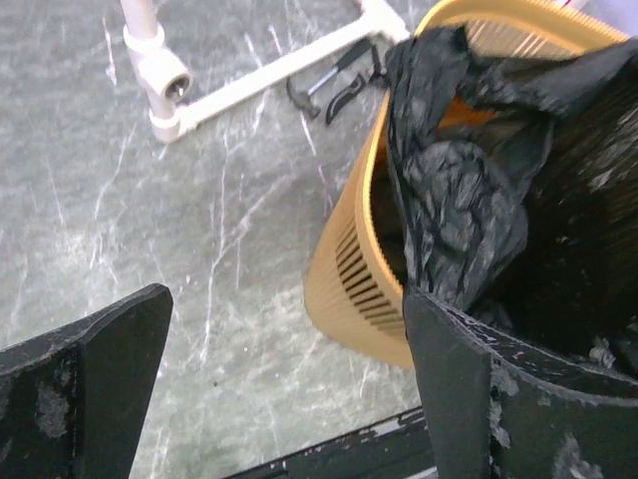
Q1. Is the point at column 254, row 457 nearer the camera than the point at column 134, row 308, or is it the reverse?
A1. point at column 134, row 308

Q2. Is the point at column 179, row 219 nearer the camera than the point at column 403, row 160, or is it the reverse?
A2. point at column 403, row 160

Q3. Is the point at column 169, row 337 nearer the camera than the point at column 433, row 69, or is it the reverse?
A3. point at column 433, row 69

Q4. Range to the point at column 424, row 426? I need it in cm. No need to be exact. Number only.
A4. 49

